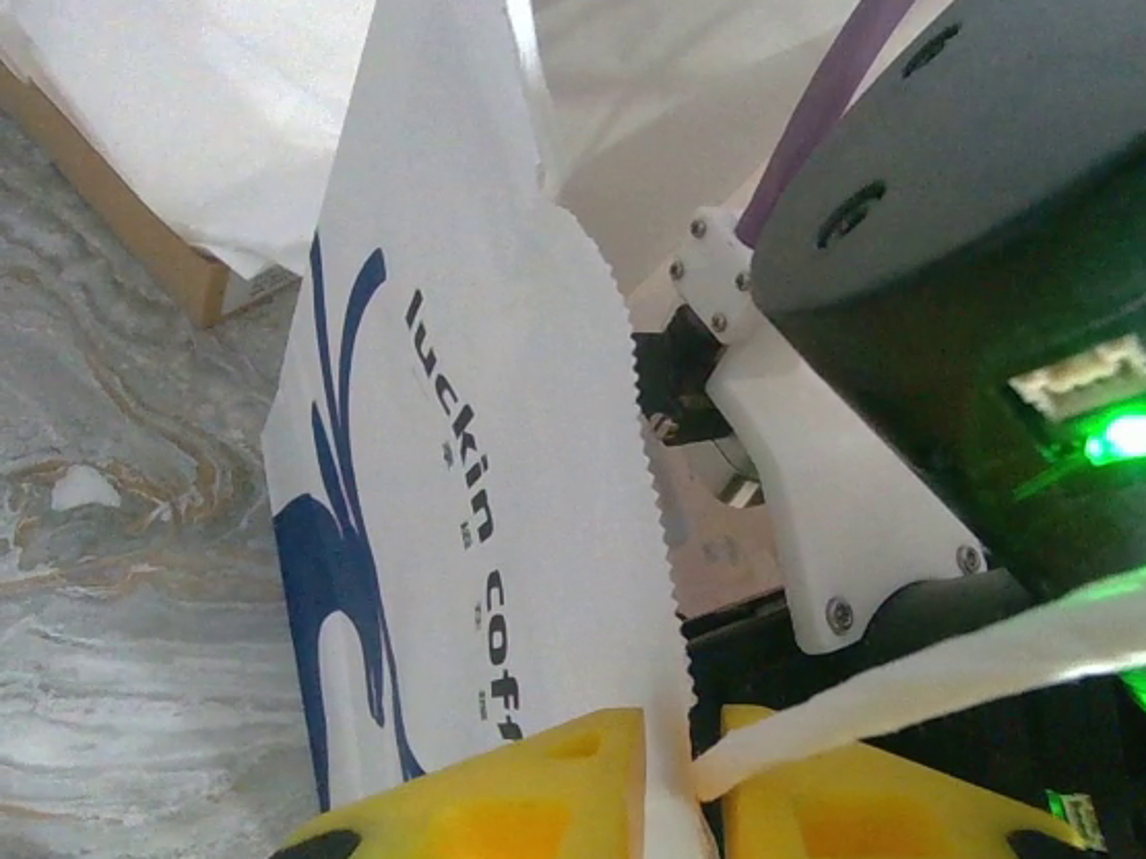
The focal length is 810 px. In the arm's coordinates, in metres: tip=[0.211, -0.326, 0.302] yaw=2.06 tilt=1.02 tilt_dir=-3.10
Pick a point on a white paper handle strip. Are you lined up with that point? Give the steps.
White paper handle strip: pixel (971, 665)
Where the gripper would land, going straight down: (682, 754)
Offset right in the picture ~ -0.005 m (as if seen from straight overhead; perspective puts the point's pixel right of the landing spot)
Offset up in the picture ~ 0.003 m
Picture right, in the arm's axes = (cos(yaw), sin(yaw)) = (cos(2.06), sin(2.06)) = (-0.470, 0.883)
Picture up, in the arm's axes = (-sin(yaw), cos(yaw)) = (-0.883, -0.470)
Move = offset right * picture right + offset up * picture up = -0.005 * (-0.470, 0.883) + 0.003 * (-0.883, -0.470) = (0.000, -0.006) m
Target = tip + move = (0.211, -0.326) + (0.000, -0.006) = (0.211, -0.332) m
Length of the move = sqrt(0.000**2 + (-0.006)**2) = 0.006 m
Lined up (within 0.02 m)? 0.006 < 0.02, so yes
